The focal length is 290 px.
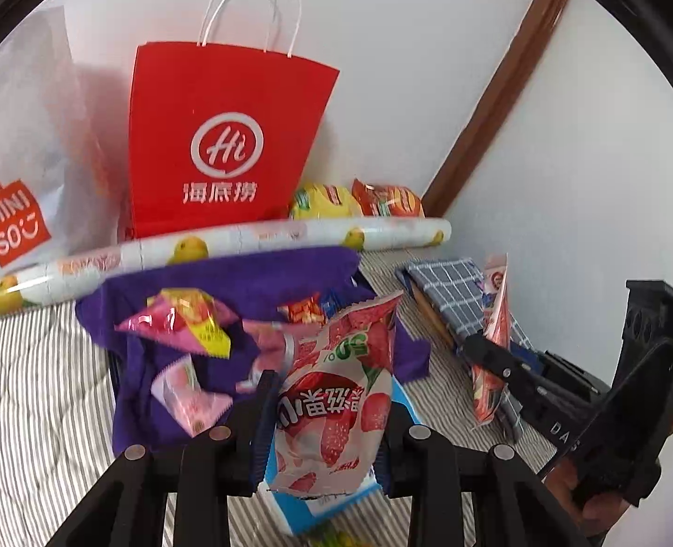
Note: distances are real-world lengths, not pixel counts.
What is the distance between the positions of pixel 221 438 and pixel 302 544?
0.697 feet

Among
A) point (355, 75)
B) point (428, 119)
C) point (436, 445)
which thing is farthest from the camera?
point (428, 119)

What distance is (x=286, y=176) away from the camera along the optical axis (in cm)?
36.6

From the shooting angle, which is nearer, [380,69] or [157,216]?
[157,216]

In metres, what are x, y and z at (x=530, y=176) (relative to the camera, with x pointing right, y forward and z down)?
(0.456, 0.536, -0.240)

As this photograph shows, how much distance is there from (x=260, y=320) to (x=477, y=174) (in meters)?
0.65

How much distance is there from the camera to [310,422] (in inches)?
3.40

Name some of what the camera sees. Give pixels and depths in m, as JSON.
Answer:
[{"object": "rumpled purple towel", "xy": [238, 284], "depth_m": 0.339}, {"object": "puffy pink-and-white strawberry snack bag", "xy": [338, 397], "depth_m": 0.085}]

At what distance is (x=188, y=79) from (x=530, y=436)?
0.67 metres

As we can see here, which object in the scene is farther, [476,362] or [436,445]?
[476,362]

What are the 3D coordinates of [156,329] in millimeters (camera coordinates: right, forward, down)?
(-153, 207, 45)

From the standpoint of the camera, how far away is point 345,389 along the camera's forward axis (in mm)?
85

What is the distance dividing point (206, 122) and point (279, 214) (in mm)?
184

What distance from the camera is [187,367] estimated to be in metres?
0.22

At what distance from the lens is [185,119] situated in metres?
0.24

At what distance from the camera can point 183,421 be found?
196 millimetres

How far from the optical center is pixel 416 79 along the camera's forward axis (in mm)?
450

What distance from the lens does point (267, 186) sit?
1.181 ft
